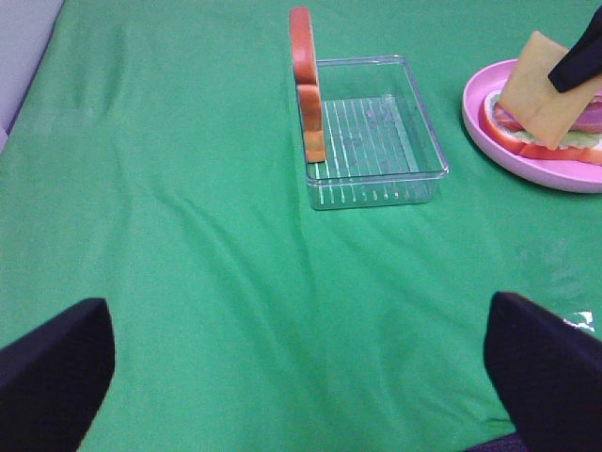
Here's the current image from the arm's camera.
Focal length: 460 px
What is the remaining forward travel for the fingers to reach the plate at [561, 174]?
0.321 m.
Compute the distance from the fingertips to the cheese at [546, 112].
0.434 m.
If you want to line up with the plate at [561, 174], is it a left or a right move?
Right.
